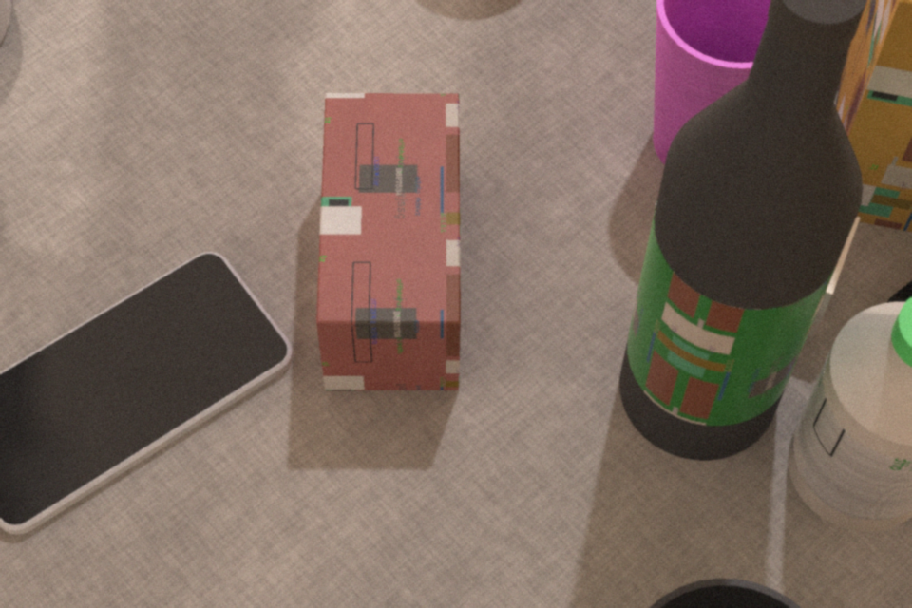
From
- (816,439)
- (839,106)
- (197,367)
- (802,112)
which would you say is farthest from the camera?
(839,106)

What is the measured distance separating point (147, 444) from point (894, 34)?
15.04 inches

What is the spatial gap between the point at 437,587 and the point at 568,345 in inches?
5.43

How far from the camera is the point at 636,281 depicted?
33.43 inches

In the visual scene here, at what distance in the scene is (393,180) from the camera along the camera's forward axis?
792 millimetres

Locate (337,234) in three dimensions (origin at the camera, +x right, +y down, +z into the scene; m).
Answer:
(-0.054, -0.032, 0.778)

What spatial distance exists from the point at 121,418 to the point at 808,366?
1.078ft

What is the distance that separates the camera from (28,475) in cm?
78.8

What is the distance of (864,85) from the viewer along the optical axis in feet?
2.58

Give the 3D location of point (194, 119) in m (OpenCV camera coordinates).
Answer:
(-0.136, -0.096, 0.892)

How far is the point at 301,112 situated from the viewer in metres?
0.90

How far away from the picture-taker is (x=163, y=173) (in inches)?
34.51

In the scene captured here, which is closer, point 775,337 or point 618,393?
point 775,337

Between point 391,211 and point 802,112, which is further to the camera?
point 391,211

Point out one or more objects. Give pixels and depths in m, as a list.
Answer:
- box (389, 242): 0.776 m
- bottle (745, 241): 0.636 m

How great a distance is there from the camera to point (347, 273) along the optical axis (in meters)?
0.77

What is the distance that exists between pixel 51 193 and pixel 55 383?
0.11 m

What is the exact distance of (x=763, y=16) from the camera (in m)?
0.83
